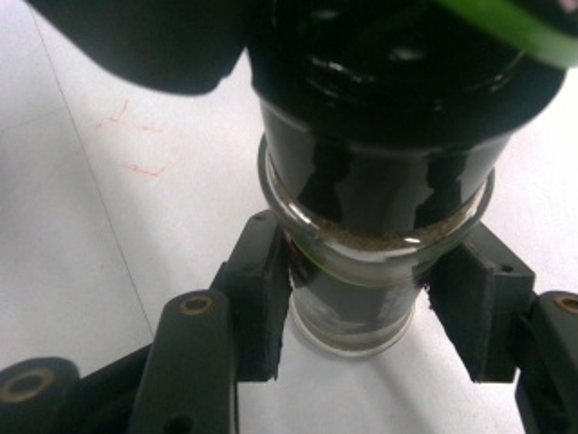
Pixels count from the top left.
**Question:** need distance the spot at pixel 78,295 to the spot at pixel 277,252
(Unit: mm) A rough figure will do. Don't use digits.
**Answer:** one hundred millimetres

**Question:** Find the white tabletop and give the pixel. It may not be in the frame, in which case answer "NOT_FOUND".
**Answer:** 51,226

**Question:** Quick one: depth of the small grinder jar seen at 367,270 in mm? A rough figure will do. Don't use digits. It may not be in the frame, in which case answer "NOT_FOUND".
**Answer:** sixty millimetres

